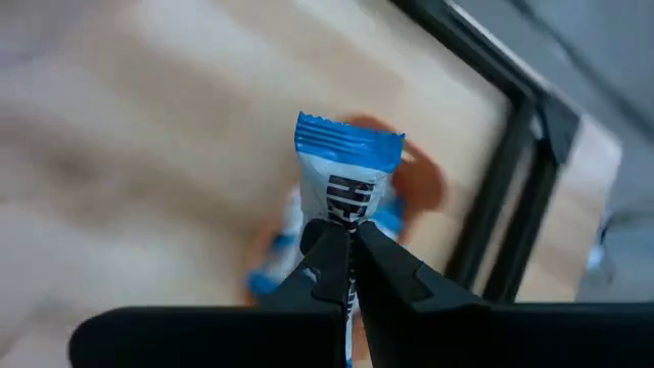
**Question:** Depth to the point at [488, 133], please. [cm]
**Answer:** That's 33.4 cm.

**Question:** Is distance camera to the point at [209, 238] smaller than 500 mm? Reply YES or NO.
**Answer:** YES.

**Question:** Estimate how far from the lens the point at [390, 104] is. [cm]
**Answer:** Maybe 29.5 cm.

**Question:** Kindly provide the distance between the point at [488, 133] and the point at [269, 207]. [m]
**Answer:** About 0.233 m apart.

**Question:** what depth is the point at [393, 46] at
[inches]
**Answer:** 11.6 in or so.

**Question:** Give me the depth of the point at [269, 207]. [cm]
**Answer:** Somewhere near 25.8 cm.

